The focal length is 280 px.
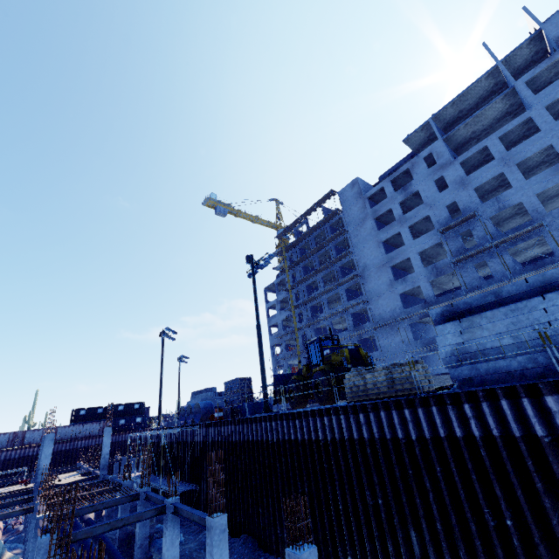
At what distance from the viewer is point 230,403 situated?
21.0m

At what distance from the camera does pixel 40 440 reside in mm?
44969

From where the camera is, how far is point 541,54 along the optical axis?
3130cm

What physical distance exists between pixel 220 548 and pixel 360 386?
8145 millimetres

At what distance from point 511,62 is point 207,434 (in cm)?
4934

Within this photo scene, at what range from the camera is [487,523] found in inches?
306

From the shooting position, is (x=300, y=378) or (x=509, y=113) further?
(x=509, y=113)

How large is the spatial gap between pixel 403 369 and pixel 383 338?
27.2 metres

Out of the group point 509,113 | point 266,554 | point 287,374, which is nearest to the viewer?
point 266,554

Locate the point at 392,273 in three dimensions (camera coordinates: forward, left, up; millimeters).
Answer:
(37562, -15201, 763)

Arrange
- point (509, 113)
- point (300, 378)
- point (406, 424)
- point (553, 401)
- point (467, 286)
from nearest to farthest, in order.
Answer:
point (553, 401), point (406, 424), point (300, 378), point (467, 286), point (509, 113)

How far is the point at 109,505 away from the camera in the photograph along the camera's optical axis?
16.5 m

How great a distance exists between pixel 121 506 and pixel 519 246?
4225cm

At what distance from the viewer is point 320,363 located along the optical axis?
757 inches

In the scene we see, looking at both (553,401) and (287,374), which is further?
(287,374)

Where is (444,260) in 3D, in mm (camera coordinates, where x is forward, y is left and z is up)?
(32562, -19181, 2188)

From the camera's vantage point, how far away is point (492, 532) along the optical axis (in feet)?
25.1

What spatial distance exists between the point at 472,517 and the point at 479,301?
6.53 metres

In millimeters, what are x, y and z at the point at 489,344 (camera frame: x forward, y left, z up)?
(8969, -6741, -2088)

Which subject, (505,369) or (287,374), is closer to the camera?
(505,369)

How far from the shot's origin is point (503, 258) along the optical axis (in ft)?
92.3

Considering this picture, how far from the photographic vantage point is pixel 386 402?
10750mm

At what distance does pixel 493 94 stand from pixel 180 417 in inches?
2052
